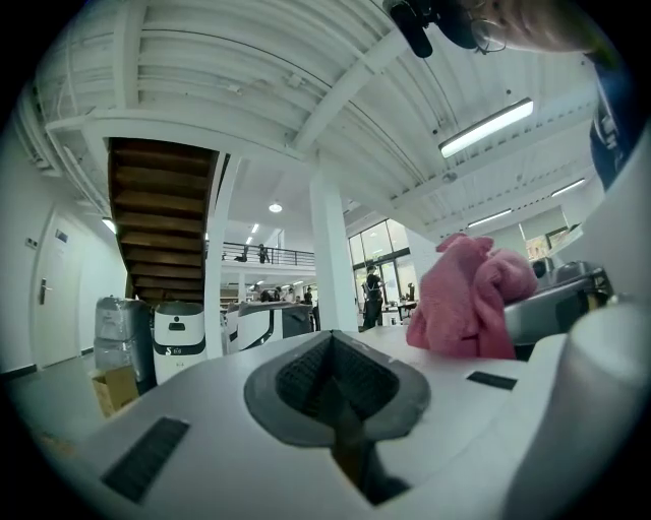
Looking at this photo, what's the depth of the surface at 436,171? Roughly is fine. approximately 184 cm
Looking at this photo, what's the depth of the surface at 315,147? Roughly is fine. approximately 149 cm
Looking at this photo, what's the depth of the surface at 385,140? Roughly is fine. approximately 142 cm
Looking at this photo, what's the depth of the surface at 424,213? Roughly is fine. approximately 312 cm
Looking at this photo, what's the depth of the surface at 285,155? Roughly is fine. approximately 129 cm
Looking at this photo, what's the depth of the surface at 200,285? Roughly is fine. approximately 190 cm
